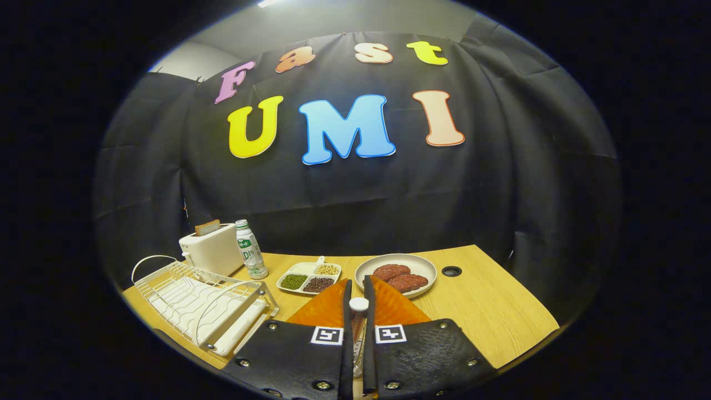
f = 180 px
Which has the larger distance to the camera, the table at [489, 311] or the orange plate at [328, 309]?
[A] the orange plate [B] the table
B
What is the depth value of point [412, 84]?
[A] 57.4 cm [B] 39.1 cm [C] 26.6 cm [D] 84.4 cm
A
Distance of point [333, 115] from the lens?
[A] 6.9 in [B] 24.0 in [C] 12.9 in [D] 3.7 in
B
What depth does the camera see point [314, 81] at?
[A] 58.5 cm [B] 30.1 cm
A
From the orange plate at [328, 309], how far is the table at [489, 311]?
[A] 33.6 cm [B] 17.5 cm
A
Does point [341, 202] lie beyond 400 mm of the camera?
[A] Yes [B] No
A
